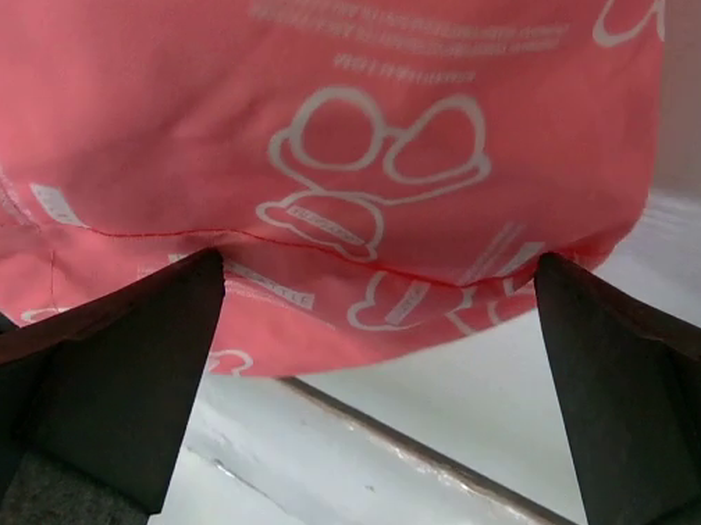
Since the small white label @ <50, 197> won't move, the fabric @ <366, 79> must go to the left in the image to meet it.
In image terms, the vertical direction the small white label @ <50, 197> must move to reach the fabric @ <366, 79> is up.
